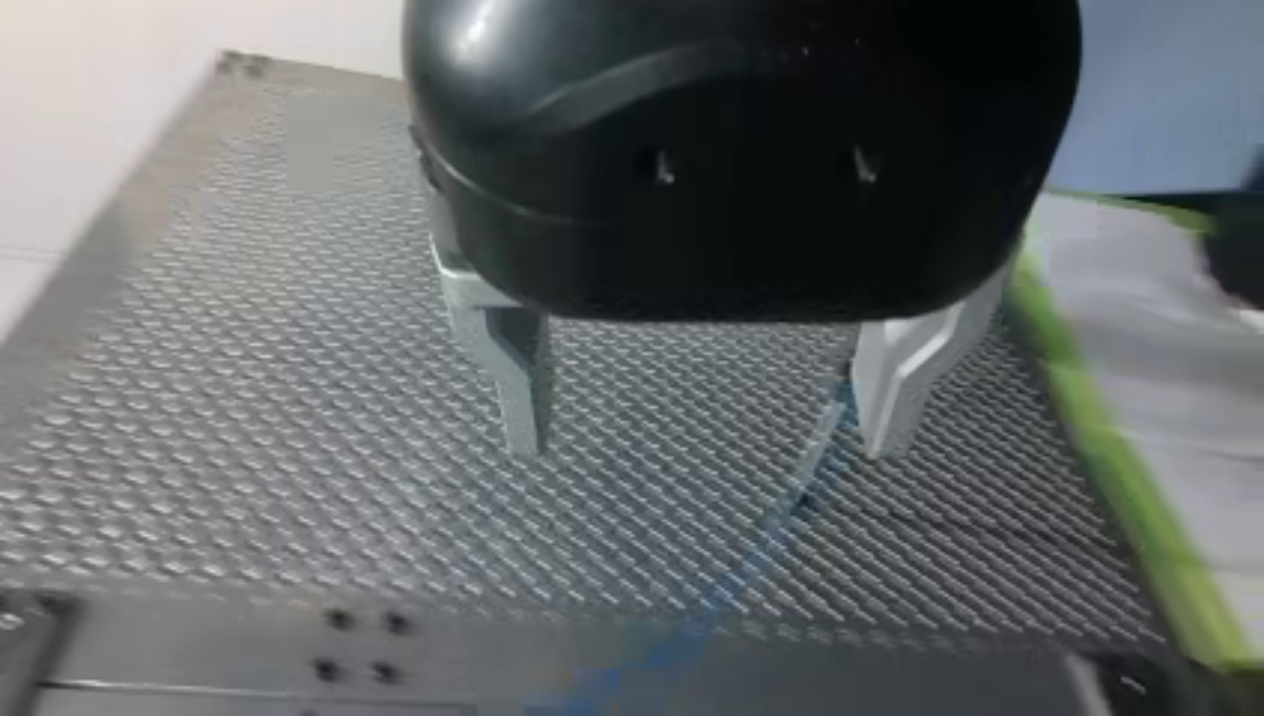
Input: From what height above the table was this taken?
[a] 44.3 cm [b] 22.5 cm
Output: [a] 44.3 cm
